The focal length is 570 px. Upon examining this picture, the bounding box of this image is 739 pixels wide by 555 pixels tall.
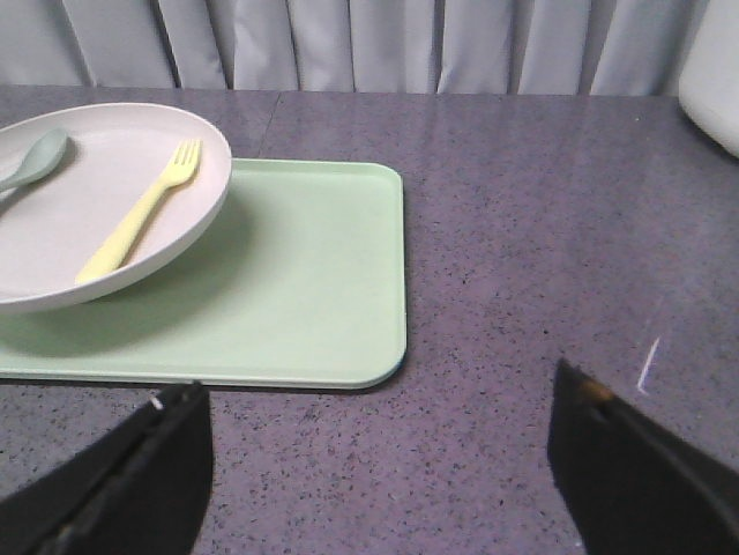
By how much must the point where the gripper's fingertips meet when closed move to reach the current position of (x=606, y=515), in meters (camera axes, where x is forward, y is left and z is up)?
(-0.024, -0.036, -0.008)

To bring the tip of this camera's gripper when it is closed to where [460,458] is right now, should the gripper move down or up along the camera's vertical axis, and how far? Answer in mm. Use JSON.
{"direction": "down", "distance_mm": 72}

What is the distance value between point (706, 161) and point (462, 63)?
0.279 meters

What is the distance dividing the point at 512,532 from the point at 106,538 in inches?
9.53

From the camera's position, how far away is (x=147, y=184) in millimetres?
485

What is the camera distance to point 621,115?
64.6 cm

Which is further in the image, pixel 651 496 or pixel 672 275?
pixel 672 275

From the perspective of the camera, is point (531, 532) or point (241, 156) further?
point (241, 156)

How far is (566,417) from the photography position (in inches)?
4.16

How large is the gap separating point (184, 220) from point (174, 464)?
0.358 m

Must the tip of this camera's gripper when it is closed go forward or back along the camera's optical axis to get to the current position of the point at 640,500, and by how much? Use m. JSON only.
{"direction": "back", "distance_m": 0.036}

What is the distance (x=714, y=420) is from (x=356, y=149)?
387mm

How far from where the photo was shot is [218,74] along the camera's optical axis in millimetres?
708

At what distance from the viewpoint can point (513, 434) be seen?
1.038ft

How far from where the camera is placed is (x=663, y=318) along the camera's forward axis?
0.390m

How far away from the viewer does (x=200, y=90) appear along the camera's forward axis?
69.2cm

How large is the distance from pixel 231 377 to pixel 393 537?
126mm

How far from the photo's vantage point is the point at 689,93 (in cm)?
58.8

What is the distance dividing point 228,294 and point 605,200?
336mm

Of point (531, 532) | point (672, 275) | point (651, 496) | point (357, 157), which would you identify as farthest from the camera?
point (357, 157)

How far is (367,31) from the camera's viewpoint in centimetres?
65.2

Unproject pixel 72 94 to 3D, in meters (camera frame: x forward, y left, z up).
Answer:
(0.678, 0.347, 0.200)

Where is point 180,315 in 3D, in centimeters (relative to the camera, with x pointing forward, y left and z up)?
(38.6, 12.5, -3.4)

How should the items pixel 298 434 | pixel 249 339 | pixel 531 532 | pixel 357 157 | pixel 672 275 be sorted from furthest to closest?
pixel 357 157 > pixel 672 275 > pixel 249 339 > pixel 298 434 > pixel 531 532

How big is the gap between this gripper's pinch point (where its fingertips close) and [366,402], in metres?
0.221

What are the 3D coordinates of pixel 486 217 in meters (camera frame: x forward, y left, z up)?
(0.484, -0.103, 0.039)

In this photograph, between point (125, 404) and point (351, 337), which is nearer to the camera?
point (125, 404)
